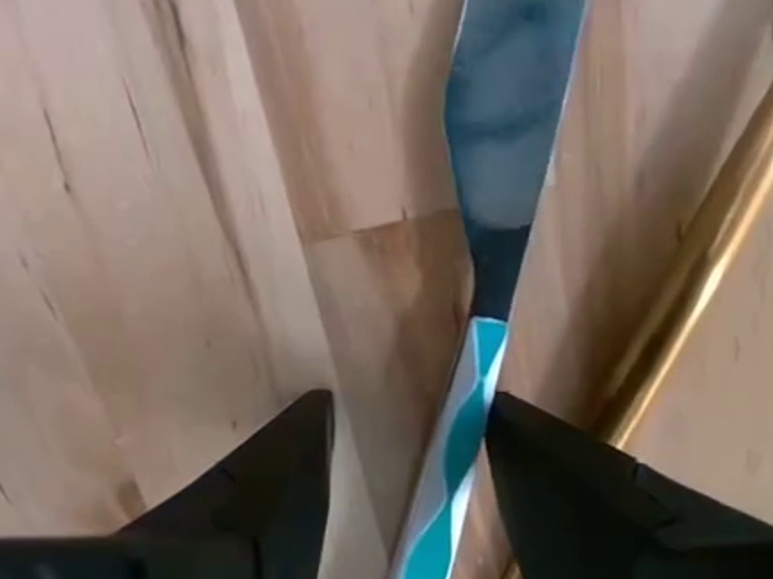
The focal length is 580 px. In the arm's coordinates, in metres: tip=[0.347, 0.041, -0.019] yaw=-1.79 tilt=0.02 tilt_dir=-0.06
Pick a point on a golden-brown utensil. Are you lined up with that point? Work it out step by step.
Golden-brown utensil: at (722, 225)
Spot straight below the gripper: (415, 410)
Error right in the picture: about 0.048 m
Error up in the picture: about 0.036 m
Picture right, in the arm's axes = (cos(yaw), sin(yaw)) = (cos(-1.79), sin(-1.79)) = (-0.217, -0.976)
Picture up, in the arm's axes = (-sin(yaw), cos(yaw)) = (0.976, -0.217)
Move = error right * picture right + error up * picture up = 0.048 * (-0.217, -0.976) + 0.036 * (0.976, -0.217) = (0.025, -0.055) m
New position = tip + move = (0.347, 0.041) + (0.025, -0.055) = (0.372, -0.014) m
Distance to move = sqrt(0.025^2 + (-0.055)^2) = 0.060 m
Lined up (within 0.02 m)? 0.060 >= 0.02, so no
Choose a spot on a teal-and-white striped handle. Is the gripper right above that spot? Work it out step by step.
Teal-and-white striped handle: at (453, 460)
Spot straight below the gripper: (415, 410)
Error right in the picture: about 0.006 m
Error up in the picture: about -0.004 m
Picture right, in the arm's axes = (cos(yaw), sin(yaw)) = (cos(-1.79), sin(-1.79)) = (-0.217, -0.976)
Picture up, in the arm's axes = (-sin(yaw), cos(yaw)) = (0.976, -0.217)
Move = error right * picture right + error up * picture up = 0.006 * (-0.217, -0.976) + (-0.004) * (0.976, -0.217) = (-0.005, -0.005) m
New position = tip + move = (0.347, 0.041) + (-0.005, -0.005) = (0.342, 0.036) m
Distance to move = sqrt((-0.005)^2 + (-0.005)^2) = 0.007 m
Lined up (within 0.02 m)? 0.007 < 0.02, so yes
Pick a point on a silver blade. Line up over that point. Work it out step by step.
Silver blade: at (508, 100)
Spot straight below the gripper: (415, 410)
Error right in the picture: about 0.011 m
Error up in the picture: about 0.055 m
Picture right, in the arm's axes = (cos(yaw), sin(yaw)) = (cos(-1.79), sin(-1.79)) = (-0.217, -0.976)
Picture up, in the arm's axes = (-sin(yaw), cos(yaw)) = (0.976, -0.217)
Move = error right * picture right + error up * picture up = 0.011 * (-0.217, -0.976) + 0.055 * (0.976, -0.217) = (0.051, -0.023) m
New position = tip + move = (0.347, 0.041) + (0.051, -0.023) = (0.398, 0.018) m
Distance to move = sqrt(0.051^2 + (-0.023)^2) = 0.056 m
Lined up to begin with (within 0.02 m)? 0.056 >= 0.02, so no
